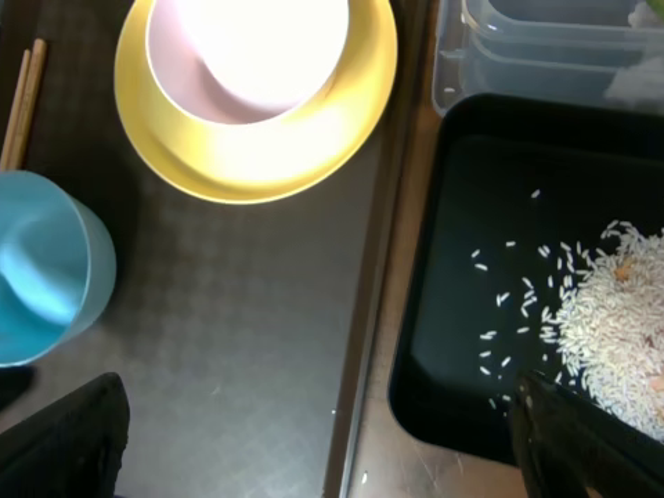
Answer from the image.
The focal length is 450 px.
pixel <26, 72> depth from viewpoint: 0.318 m
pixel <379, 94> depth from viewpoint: 0.276 m
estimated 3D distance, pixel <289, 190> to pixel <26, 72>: 0.225 m
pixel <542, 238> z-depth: 0.270 m
